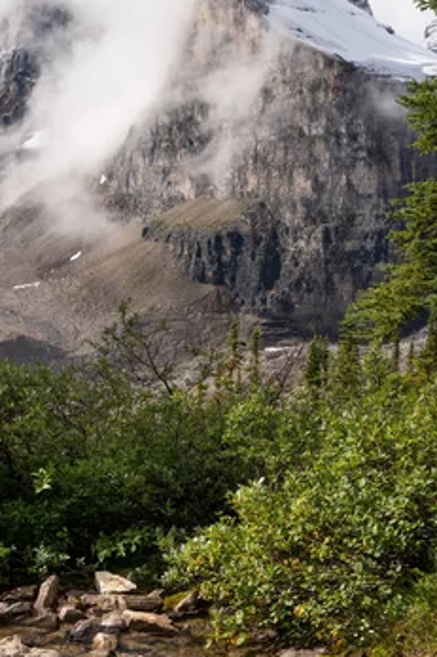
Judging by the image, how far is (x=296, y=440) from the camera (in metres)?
11.9

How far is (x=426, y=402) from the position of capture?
9627mm

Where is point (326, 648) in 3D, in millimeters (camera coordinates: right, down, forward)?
(1117, 3328, 8671)

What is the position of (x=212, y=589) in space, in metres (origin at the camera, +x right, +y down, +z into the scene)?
(-0.07, 2.80, 8.87)

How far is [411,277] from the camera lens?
647 inches

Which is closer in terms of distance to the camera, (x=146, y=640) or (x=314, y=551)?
(x=314, y=551)

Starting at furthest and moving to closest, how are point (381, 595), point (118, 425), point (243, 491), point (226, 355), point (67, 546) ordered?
point (226, 355) > point (118, 425) > point (67, 546) > point (243, 491) > point (381, 595)

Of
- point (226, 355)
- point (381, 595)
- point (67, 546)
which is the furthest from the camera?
point (226, 355)

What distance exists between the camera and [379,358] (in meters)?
13.7

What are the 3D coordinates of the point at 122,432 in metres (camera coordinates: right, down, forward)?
(-1.67, 1.80, 14.14)

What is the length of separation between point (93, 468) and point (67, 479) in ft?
1.45

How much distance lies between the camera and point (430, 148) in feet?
58.4

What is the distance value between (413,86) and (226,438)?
31.7ft

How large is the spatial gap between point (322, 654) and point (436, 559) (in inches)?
69.6

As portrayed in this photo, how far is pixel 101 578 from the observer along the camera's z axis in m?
11.5

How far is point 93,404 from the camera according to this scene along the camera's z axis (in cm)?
1467

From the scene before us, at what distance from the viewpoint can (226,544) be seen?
8763mm

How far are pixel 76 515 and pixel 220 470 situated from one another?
234cm

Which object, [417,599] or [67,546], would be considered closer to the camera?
[417,599]

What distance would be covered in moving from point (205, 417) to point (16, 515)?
3546mm

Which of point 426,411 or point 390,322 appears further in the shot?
point 390,322

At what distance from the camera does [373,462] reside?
8.43 meters

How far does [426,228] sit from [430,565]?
31.2ft
